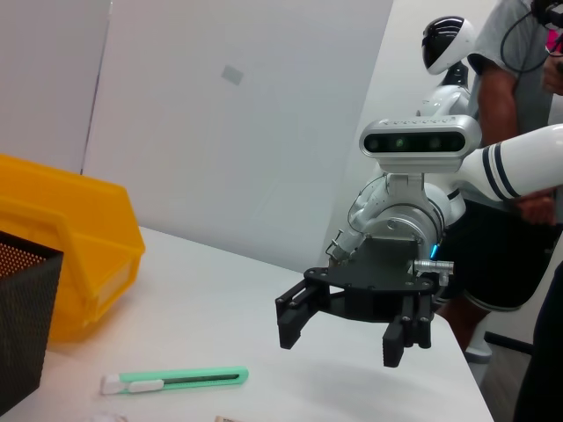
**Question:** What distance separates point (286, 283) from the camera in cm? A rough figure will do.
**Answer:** Approximately 76 cm.

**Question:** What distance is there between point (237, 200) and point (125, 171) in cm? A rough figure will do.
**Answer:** Approximately 18 cm.

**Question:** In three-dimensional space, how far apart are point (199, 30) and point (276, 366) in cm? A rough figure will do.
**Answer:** Approximately 52 cm.

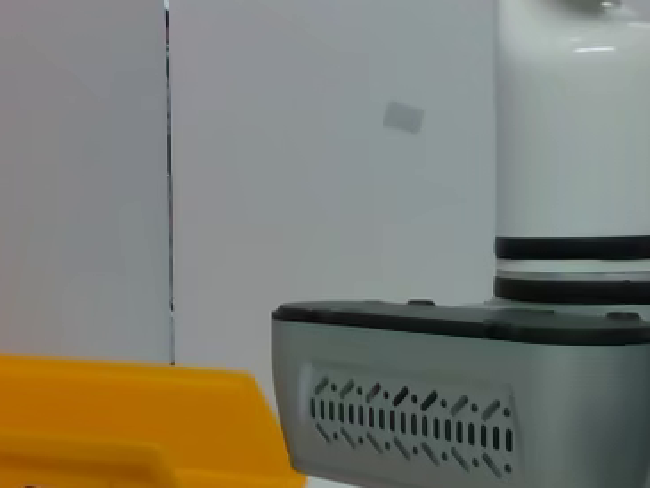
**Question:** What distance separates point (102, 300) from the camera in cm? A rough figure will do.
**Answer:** Approximately 82 cm.

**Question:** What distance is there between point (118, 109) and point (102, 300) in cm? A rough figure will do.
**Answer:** Approximately 15 cm.

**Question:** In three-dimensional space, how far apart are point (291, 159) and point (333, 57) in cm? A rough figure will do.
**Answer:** Approximately 9 cm.

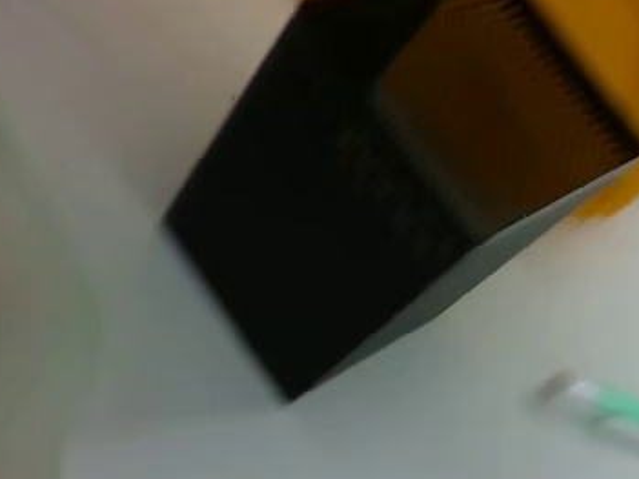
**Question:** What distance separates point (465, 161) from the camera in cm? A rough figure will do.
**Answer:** Approximately 34 cm.

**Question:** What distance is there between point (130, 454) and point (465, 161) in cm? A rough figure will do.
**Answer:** Approximately 13 cm.

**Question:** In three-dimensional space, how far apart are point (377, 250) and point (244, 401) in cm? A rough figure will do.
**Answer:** Approximately 8 cm.

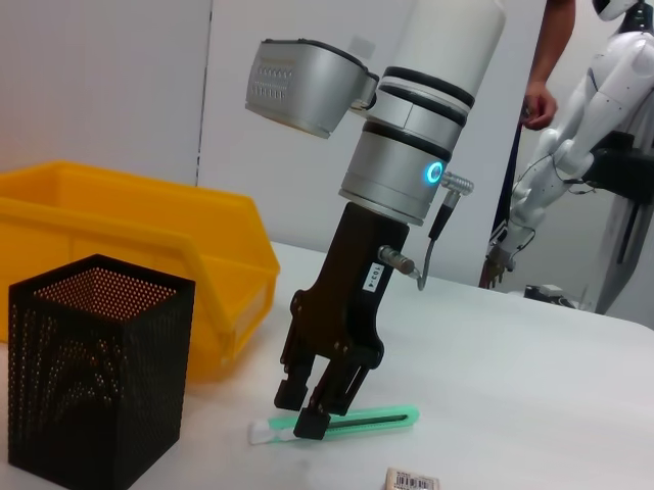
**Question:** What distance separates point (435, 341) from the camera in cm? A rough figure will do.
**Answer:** Approximately 61 cm.

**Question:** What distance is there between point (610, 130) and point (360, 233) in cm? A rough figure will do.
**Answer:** Approximately 167 cm.

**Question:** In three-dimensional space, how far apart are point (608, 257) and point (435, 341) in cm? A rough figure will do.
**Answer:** Approximately 157 cm.

